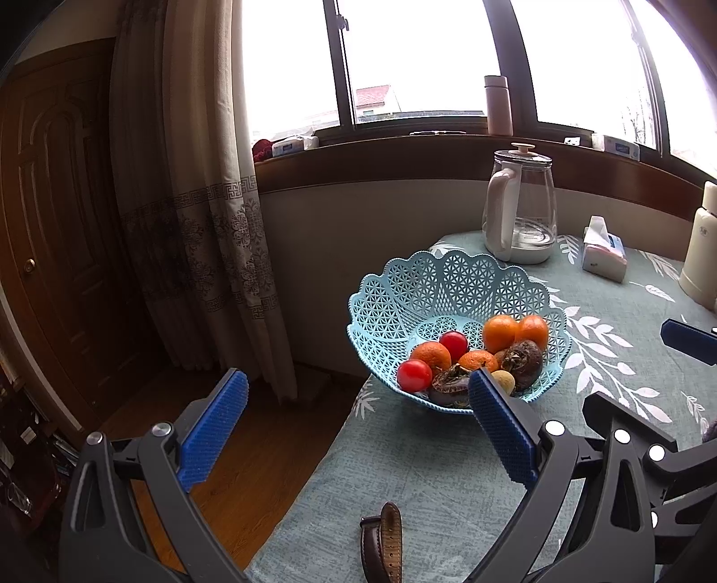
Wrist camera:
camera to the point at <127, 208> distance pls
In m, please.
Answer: 0.888 m
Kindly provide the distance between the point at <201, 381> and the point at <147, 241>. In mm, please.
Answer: 770 mm
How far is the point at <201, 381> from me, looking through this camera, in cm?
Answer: 125.2 cm
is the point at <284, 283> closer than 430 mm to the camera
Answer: No
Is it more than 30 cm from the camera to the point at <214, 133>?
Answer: Yes
